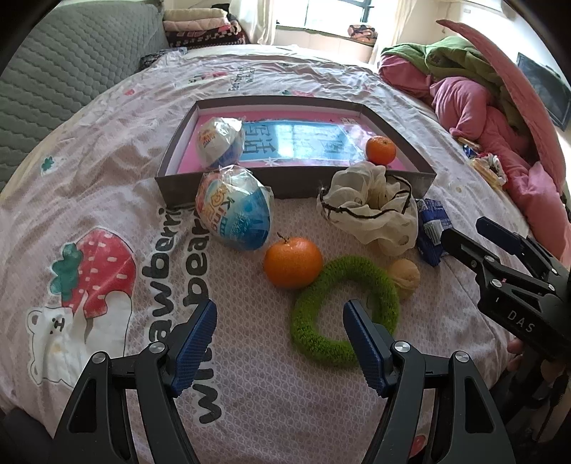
The depth of the spot at (112, 333) is 0.113 metres.
The spot at (178, 192) is at a depth of 0.178 metres.
Subtracting the depth of the spot at (296, 407) from that of the spot at (134, 196) gives 0.081 metres.
Comparing the spot at (157, 192) with the spot at (404, 241), the nearer to the camera is the spot at (404, 241).
The spot at (178, 192) and the spot at (296, 407) sit about 0.190 metres from each other.
